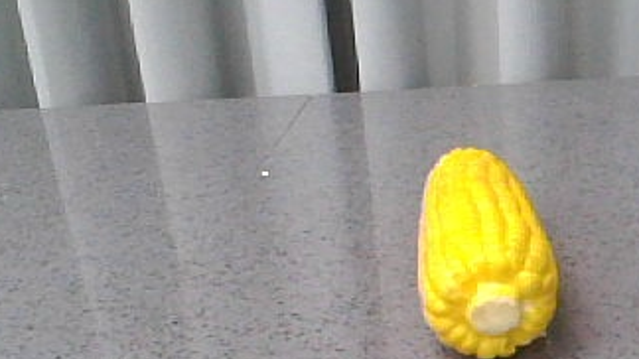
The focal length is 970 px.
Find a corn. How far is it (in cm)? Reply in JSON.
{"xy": [488, 259], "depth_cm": 33.6}
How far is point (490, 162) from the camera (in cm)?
43.6
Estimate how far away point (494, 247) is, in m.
0.341
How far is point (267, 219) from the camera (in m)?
0.509
